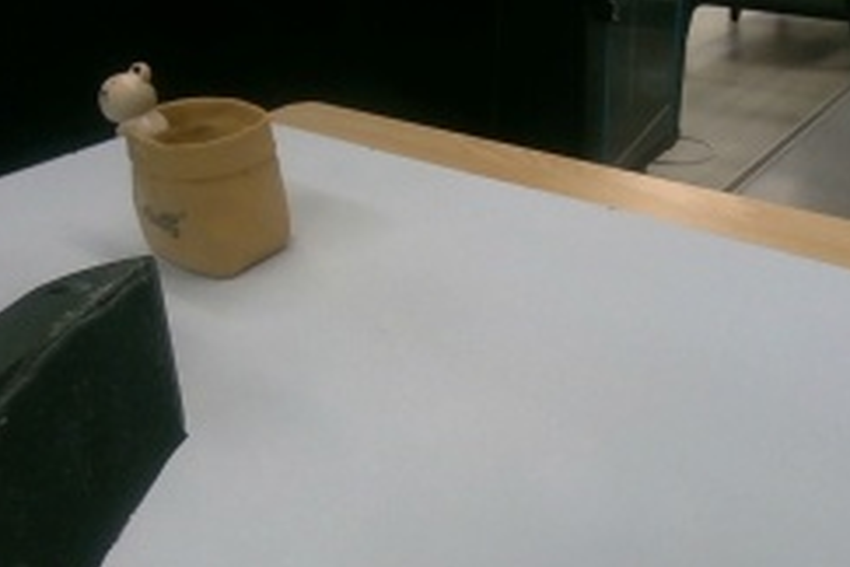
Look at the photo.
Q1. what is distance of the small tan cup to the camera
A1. 15.0 inches, roughly.

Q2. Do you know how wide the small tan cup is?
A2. Probably around 3.0 inches.

